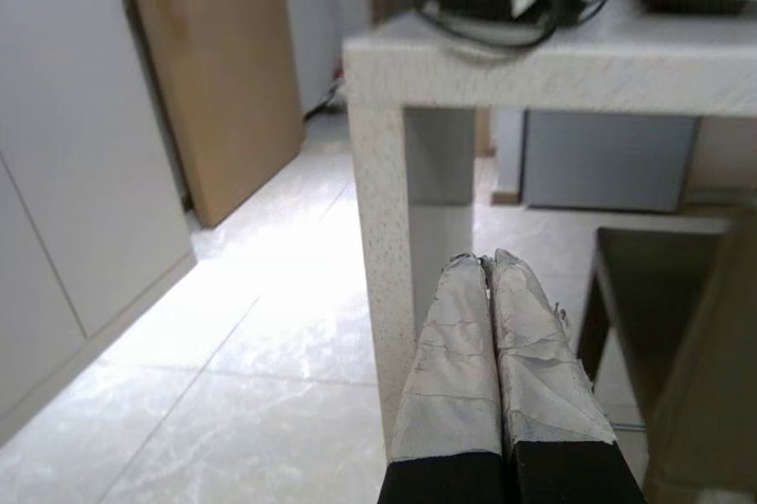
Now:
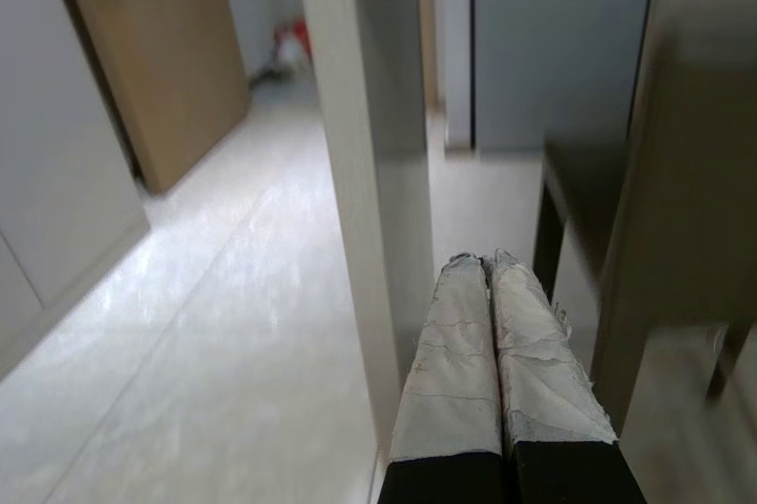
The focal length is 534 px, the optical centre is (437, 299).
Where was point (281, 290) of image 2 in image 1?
[316, 338]
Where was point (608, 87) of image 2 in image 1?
[664, 145]
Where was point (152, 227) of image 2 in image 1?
[199, 261]
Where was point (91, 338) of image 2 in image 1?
[127, 373]
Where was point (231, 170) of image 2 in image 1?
[280, 205]
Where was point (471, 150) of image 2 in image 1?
[518, 199]
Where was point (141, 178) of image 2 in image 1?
[192, 210]
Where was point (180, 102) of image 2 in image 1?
[236, 138]
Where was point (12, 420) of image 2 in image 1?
[43, 455]
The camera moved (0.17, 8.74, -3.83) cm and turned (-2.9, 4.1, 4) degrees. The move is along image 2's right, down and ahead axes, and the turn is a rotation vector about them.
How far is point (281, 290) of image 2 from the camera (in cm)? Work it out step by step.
Same point in image 1: (316, 338)
Lens distortion: small
With the camera's turn undone = (316, 338) rotated by (2.9, -4.1, -4) degrees = (278, 321)
Parallax in y = 321 - 290 = 31 px
Pixels from centre = 321 - 299 = 22 px
Depth = (focal length · move down - pixels from centre · move ahead) / parallax = (534 · 8.74 - 22 · (-3.83)) / 31 = (4667.16 - (-84.26)) / 31 = 4751.42 / 31 = 153.3 cm
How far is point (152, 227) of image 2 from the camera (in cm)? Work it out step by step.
Same point in image 1: (199, 261)
Lens distortion: small
With the camera's turn undone = (199, 261) rotated by (2.9, -4.1, -4) degrees = (147, 251)
Parallax in y = 251 - 227 = 24 px
Pixels from centre = 251 - 299 = -48 px
Depth = (focal length · move down - pixels from centre · move ahead) / parallax = (534 · 8.74 - (-48) · (-3.83)) / 24 = (4667.16 - 183.84) / 24 = 4483.32 / 24 = 186.8 cm
